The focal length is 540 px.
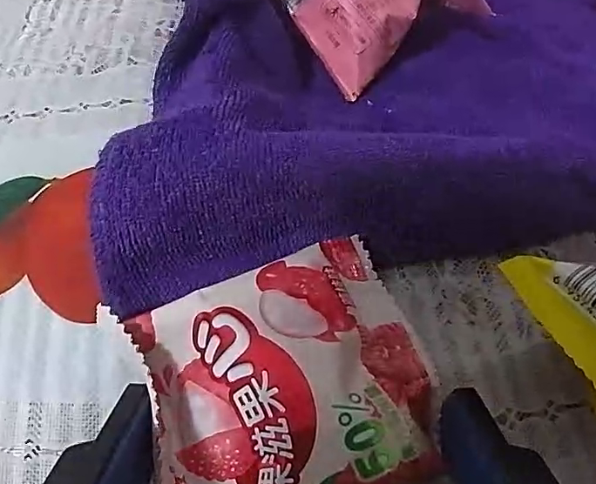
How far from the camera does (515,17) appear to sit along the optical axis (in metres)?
0.244

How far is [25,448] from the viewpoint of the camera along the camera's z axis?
11.0 centimetres

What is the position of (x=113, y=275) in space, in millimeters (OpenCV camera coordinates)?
(-44, 8, 124)

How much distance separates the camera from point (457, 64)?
20.8 cm

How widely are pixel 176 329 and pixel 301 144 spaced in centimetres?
5.1

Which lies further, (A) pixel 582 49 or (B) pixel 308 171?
(A) pixel 582 49

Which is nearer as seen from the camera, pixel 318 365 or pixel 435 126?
pixel 318 365

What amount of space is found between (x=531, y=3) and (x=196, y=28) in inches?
8.05

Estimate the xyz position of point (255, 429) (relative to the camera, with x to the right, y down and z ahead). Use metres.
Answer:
(-0.008, 0.037, 0.101)

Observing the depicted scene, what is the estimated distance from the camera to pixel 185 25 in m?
0.145

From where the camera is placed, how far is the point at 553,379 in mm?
133

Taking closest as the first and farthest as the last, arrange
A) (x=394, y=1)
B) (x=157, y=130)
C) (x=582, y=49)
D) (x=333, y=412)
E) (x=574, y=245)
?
1. (x=333, y=412)
2. (x=157, y=130)
3. (x=574, y=245)
4. (x=394, y=1)
5. (x=582, y=49)

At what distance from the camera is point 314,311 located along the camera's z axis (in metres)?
0.117

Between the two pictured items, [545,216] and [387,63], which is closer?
[545,216]

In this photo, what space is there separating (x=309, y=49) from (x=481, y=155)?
0.290 ft

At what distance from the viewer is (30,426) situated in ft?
0.373

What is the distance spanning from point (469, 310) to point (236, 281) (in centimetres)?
6.7

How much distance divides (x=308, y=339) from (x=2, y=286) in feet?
0.294

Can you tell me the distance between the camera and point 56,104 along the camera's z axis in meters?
0.181

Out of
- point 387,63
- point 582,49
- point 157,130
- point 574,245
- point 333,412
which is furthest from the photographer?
point 582,49

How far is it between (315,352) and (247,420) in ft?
0.067

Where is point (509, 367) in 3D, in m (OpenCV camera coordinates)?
(0.057, 0.034, 0.135)

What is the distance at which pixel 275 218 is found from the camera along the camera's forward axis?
0.126 metres
